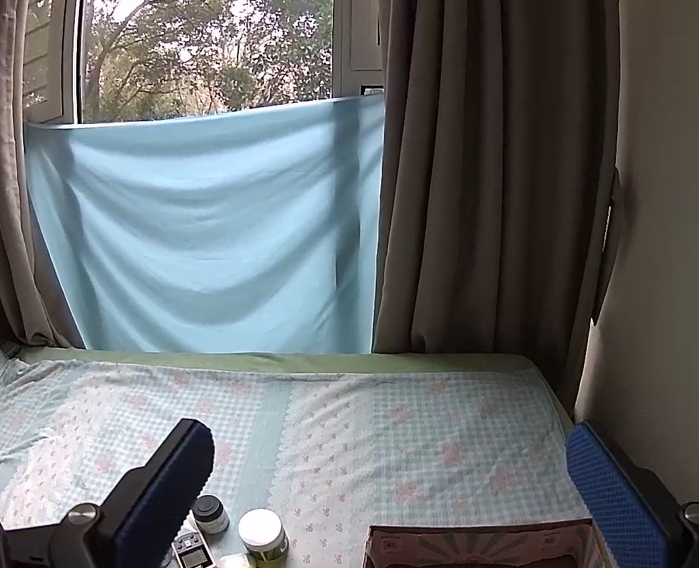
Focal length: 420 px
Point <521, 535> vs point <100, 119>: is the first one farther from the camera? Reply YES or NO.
NO
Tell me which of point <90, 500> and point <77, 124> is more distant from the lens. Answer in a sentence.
Of point <90, 500> and point <77, 124>, the one with the larger depth is point <77, 124>.
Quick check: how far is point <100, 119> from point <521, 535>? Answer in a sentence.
The vector from point <100, 119> to point <521, 535> has a length of 146.5 cm.
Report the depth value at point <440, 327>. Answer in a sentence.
From where the picture was taken, point <440, 327> is about 102.3 cm away.
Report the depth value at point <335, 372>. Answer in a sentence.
Measured from the camera, point <335, 372> is 94.4 cm away.
